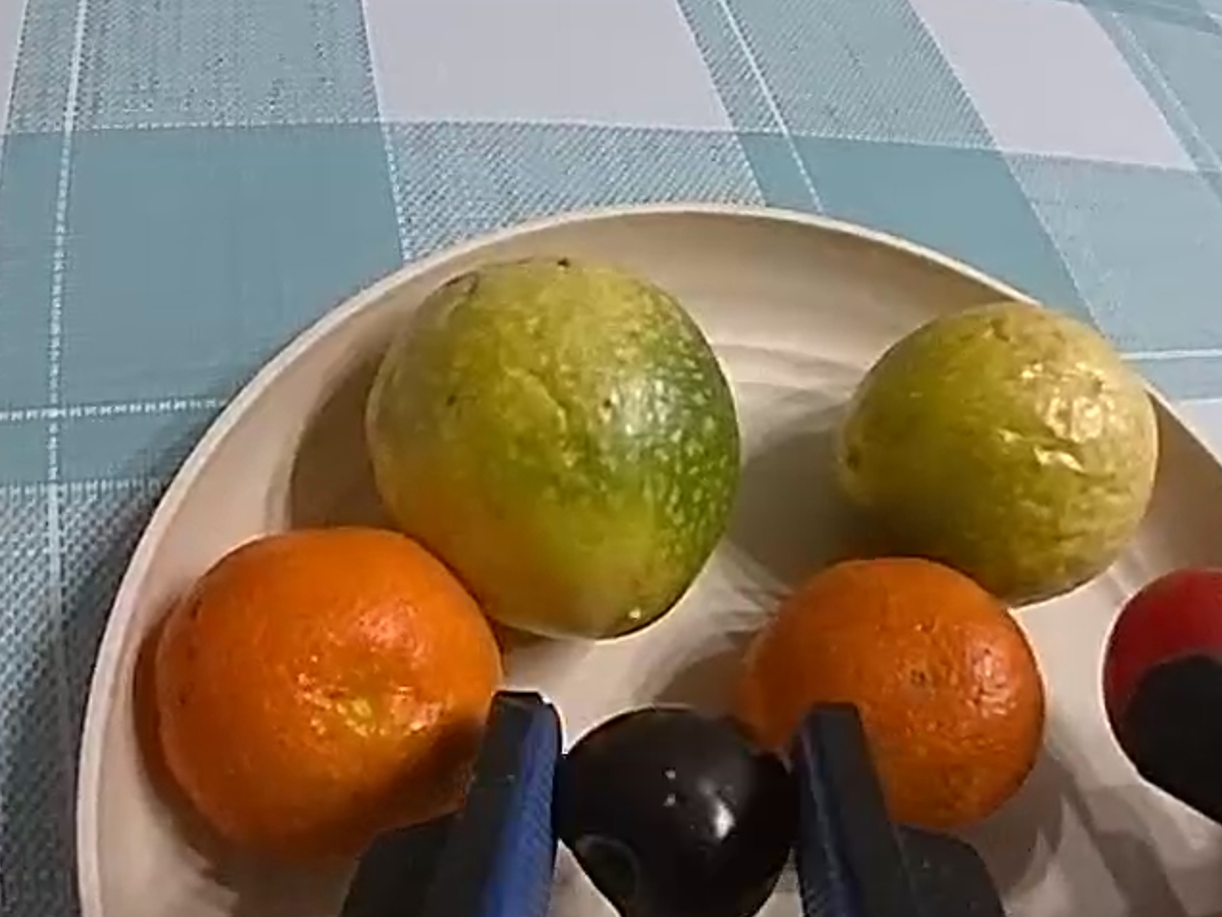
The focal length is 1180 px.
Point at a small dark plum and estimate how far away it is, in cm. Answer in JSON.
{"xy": [674, 829], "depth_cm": 11.9}
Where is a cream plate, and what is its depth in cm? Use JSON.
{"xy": [208, 904], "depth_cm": 14.2}
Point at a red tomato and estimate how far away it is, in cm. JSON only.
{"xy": [1201, 632], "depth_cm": 16.0}
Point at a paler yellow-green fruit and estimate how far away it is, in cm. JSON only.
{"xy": [996, 455], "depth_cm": 18.2}
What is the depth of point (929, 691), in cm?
16.3
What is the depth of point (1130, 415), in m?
0.192
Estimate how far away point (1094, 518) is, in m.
0.187
